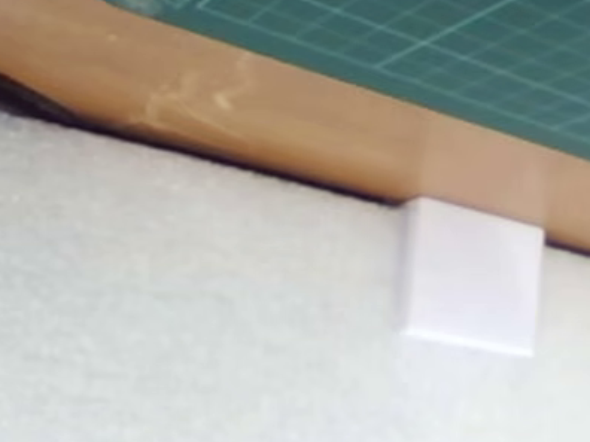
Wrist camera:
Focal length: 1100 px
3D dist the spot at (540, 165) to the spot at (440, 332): 4.4 in
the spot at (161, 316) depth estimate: 18.8 in
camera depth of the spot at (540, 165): 17.9 in
